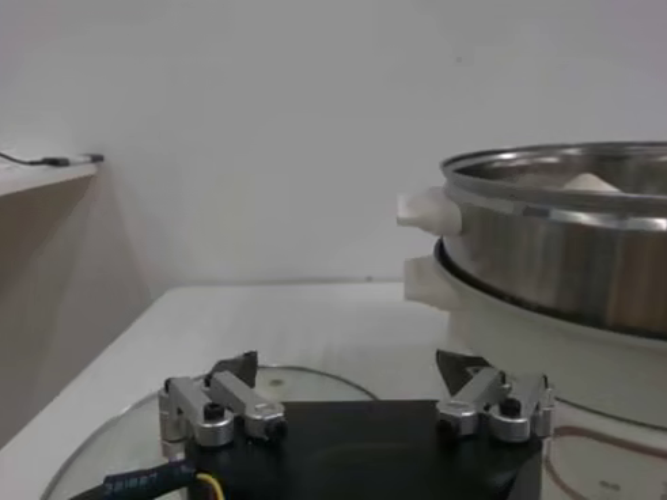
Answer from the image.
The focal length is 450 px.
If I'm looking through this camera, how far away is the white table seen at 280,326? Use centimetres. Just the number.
58.3

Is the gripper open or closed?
It is open.

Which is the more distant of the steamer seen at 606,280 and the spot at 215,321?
spot at 215,321

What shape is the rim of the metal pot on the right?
The rim is round.

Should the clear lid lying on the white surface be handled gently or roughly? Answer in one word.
Gently

